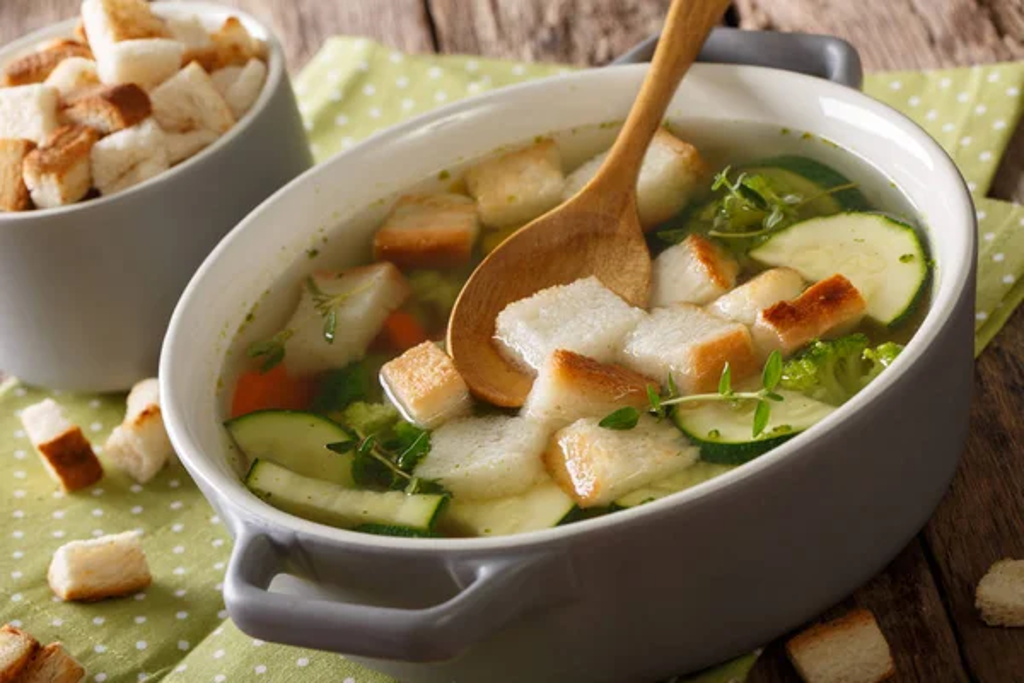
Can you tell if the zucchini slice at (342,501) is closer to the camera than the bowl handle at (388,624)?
No

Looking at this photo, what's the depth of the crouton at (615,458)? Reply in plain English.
Approximately 408 mm.

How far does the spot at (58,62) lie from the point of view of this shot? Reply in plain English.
I'd say 541 mm.

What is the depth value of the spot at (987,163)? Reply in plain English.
It's about 526 mm away.

